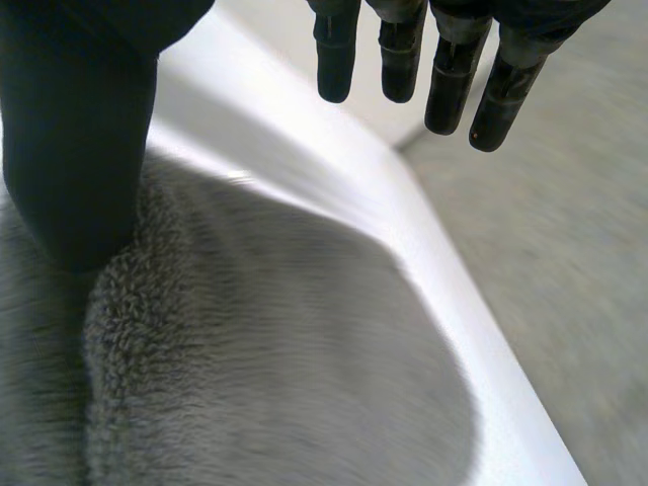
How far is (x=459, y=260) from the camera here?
712mm

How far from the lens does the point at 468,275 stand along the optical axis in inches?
27.51

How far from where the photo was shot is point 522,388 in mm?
557

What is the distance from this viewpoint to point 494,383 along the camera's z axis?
0.49 m

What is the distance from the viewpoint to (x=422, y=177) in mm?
865

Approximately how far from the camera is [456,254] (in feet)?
2.38

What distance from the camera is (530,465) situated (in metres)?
0.42

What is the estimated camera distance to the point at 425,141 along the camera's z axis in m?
0.85
